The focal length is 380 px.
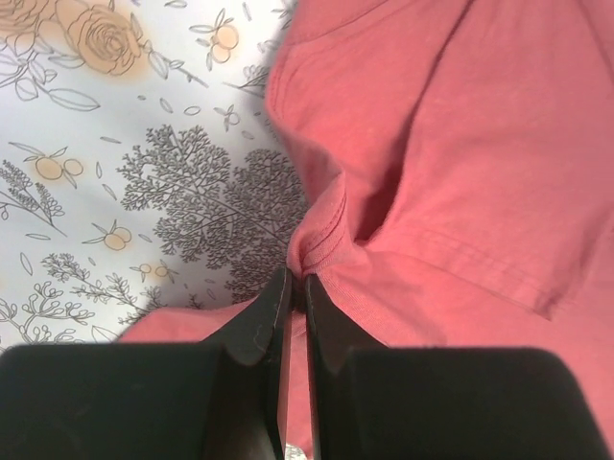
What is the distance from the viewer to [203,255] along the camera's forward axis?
8.59 inches

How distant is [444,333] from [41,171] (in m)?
0.263

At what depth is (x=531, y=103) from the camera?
0.210m

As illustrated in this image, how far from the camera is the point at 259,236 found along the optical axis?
8.65 inches

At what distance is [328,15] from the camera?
17.1 centimetres

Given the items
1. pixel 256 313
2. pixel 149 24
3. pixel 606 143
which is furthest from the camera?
pixel 606 143

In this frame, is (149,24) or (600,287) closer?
(149,24)

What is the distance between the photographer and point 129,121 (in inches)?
7.02

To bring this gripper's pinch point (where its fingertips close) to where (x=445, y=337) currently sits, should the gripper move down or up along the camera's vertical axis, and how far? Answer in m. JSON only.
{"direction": "down", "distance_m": 0.056}

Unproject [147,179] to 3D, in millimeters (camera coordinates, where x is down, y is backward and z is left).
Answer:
(-28, -192, 78)

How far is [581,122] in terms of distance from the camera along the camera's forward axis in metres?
0.222

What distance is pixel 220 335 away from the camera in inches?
3.25

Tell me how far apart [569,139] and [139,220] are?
0.842ft

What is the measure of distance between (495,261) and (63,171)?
266 mm

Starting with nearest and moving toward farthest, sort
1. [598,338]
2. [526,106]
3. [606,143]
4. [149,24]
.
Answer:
[149,24] → [526,106] → [606,143] → [598,338]

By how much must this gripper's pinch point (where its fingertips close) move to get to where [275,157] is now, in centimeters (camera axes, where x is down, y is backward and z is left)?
(-5.8, -5.1, 1.1)

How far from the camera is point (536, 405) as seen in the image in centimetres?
3.0

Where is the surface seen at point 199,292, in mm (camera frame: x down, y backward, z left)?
(36, -229, 61)

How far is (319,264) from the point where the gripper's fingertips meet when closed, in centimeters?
1.1

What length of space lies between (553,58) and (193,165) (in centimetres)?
20.1

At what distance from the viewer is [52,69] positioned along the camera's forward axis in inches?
6.41

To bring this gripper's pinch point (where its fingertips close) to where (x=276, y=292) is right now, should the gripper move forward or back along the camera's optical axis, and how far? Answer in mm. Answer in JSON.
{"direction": "back", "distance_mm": 33}

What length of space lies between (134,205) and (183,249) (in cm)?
3.6

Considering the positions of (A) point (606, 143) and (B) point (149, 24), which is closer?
(B) point (149, 24)

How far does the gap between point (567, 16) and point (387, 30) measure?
0.099 meters

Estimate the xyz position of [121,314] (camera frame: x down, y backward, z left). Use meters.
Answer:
(0.049, -0.225, 0.107)

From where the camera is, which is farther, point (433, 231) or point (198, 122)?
point (433, 231)
